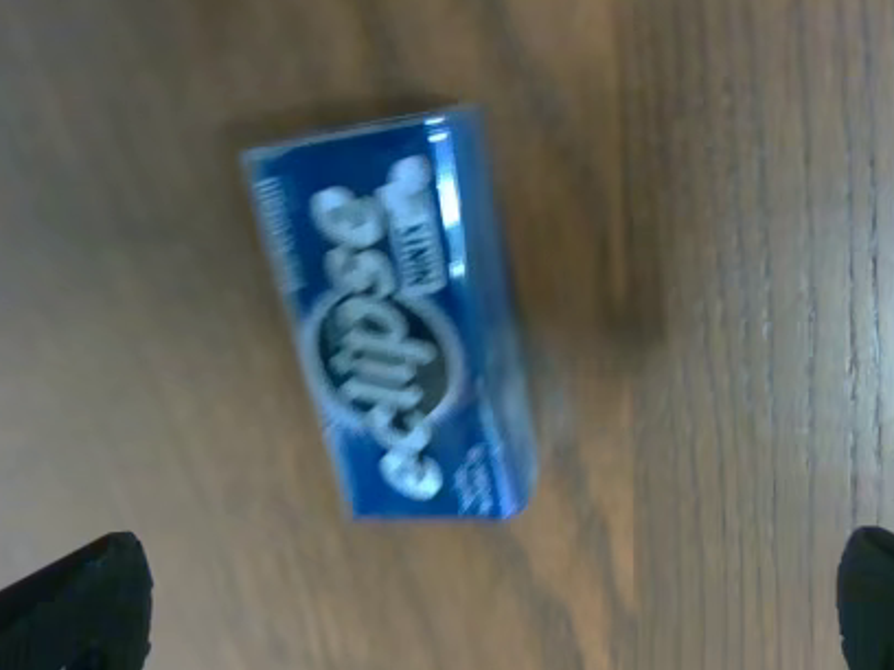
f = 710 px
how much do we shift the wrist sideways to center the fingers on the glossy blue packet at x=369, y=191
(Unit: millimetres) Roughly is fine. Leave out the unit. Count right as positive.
-20
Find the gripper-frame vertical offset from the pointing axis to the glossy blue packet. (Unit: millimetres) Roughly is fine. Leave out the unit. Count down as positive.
-42
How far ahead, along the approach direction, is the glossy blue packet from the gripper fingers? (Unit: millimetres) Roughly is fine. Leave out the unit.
45
